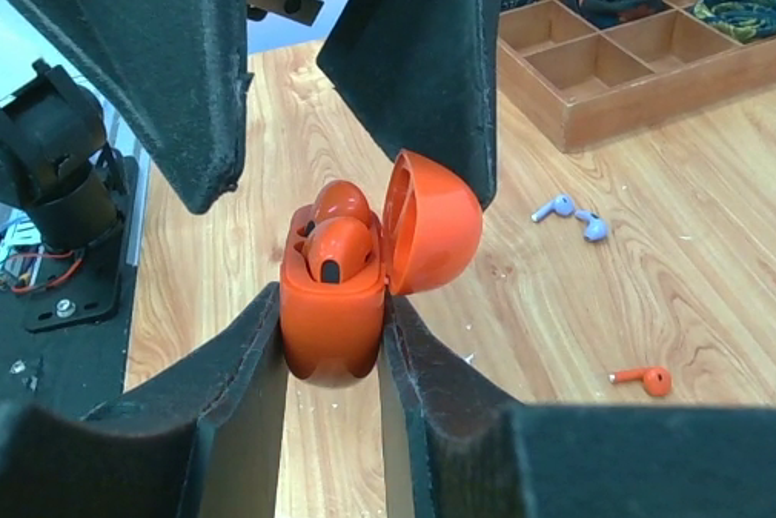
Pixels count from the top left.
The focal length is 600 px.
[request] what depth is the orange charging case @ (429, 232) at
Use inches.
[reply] 4.2 in
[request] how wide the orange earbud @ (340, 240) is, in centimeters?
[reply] 1.3 cm
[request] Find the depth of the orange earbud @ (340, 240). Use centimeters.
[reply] 11.3 cm
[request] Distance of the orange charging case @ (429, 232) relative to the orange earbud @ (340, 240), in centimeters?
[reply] 1.7 cm
